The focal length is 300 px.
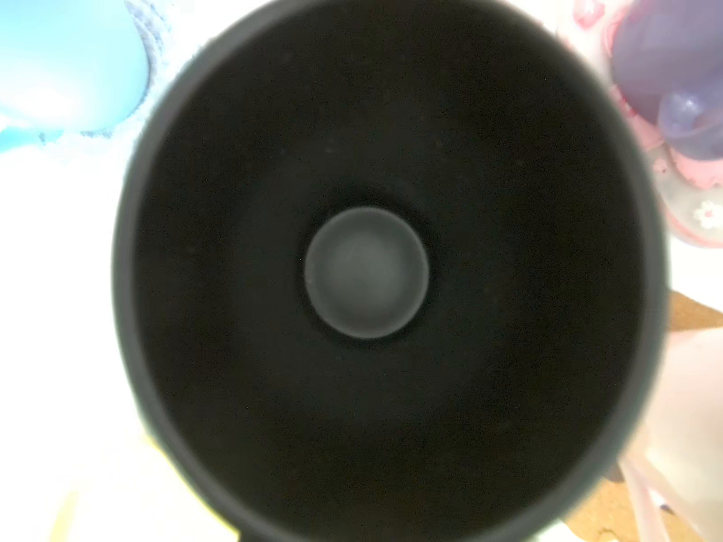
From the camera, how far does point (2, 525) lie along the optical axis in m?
0.152

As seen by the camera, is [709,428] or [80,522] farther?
[80,522]

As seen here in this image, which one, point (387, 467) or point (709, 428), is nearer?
point (387, 467)

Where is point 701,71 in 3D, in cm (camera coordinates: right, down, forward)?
(13.9, -7.6, 12.3)

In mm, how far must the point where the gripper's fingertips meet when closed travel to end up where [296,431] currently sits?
30

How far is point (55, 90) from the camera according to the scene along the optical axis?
11.3 centimetres

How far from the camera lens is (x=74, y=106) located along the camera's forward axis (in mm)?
124

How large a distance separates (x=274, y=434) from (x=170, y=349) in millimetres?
28

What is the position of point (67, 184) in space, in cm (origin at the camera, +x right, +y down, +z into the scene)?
(-15.4, -4.2, 15.4)

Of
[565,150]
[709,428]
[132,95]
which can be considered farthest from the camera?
[132,95]

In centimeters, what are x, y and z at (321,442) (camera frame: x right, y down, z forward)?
(-0.9, 3.7, 7.2)

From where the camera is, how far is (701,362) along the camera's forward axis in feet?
0.347

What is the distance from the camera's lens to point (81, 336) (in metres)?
0.153

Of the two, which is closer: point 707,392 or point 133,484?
point 707,392

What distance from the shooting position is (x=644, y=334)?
0.048 m

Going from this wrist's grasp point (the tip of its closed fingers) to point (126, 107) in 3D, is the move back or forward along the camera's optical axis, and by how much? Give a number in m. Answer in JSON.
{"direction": "forward", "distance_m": 0.048}

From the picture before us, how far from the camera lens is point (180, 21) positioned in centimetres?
15.0

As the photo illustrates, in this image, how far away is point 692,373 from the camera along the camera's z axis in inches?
4.19

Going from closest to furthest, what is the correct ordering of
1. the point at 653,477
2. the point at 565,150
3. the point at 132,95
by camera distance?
the point at 565,150 → the point at 653,477 → the point at 132,95

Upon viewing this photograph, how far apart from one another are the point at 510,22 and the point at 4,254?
0.236 metres

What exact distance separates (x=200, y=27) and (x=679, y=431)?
25.9 centimetres

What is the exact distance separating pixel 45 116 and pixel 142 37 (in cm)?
6.3

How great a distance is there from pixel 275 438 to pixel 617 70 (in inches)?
8.55

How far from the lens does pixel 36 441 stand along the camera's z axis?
0.500 ft

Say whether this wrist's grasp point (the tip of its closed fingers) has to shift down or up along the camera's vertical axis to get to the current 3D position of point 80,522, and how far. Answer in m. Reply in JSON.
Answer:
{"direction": "down", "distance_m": 0.066}

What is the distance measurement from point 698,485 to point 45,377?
27.0 centimetres

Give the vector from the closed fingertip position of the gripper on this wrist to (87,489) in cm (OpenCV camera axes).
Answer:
(-12.8, 5.2, 5.0)
